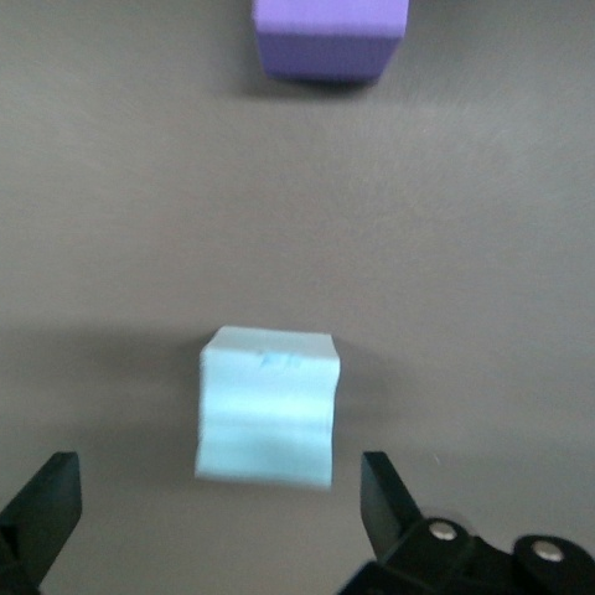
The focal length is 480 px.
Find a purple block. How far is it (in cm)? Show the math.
Pixel: (327, 36)
Edge pixels: (257, 42), (399, 42)
Apparent size = 399 - 257 = 142 px
Physical size ≈ 6.2 cm
Distance from the camera = focal length * physical size / apparent size = 480 * 6.2 / 142 = 21.0 cm
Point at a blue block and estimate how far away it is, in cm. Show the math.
Pixel: (268, 405)
Edge pixels: (199, 402), (334, 412)
Apparent size = sqrt((334 - 199)^2 + (412 - 402)^2) = 135 px
Physical size ≈ 5.6 cm
Distance from the camera = focal length * physical size / apparent size = 480 * 5.6 / 135 = 19.9 cm
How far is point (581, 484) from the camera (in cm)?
26.2
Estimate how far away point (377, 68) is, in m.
0.23
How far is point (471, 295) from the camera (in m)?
0.26
